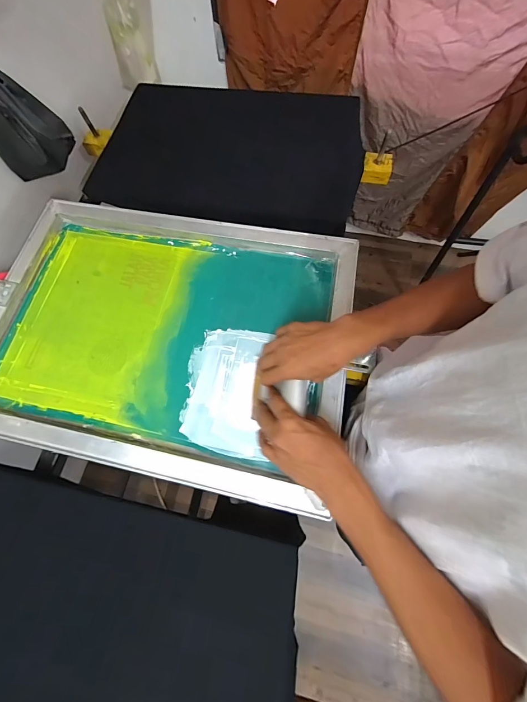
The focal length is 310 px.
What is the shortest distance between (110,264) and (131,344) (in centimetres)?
18.7

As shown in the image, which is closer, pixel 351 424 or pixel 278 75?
pixel 351 424

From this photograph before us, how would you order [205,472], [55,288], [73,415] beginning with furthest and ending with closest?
1. [55,288]
2. [73,415]
3. [205,472]

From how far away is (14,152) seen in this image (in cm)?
59.6

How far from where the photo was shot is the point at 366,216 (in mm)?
1360

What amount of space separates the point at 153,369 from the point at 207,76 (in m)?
1.042

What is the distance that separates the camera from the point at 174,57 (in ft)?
2.911

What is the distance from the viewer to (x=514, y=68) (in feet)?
2.403

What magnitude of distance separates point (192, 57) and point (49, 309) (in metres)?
0.944

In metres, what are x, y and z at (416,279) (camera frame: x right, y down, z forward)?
(0.744, -0.369, 1.507)

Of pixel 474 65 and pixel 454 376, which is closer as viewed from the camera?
pixel 454 376

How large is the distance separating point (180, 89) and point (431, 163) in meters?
0.862

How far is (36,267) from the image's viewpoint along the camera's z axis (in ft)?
2.013

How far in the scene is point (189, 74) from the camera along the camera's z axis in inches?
36.72

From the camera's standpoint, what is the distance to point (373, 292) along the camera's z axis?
1.474m

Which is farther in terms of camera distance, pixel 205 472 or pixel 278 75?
pixel 278 75

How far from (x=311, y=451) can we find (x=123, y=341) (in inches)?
15.44

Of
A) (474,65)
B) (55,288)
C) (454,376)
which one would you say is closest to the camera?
(454,376)

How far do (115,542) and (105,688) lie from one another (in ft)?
0.511

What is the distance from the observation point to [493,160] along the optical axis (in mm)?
985

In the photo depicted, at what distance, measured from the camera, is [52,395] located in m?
0.554

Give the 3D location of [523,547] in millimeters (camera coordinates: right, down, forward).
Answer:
(154, 112, 209)

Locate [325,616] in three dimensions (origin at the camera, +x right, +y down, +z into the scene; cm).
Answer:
(20.6, 87.6, 121.2)
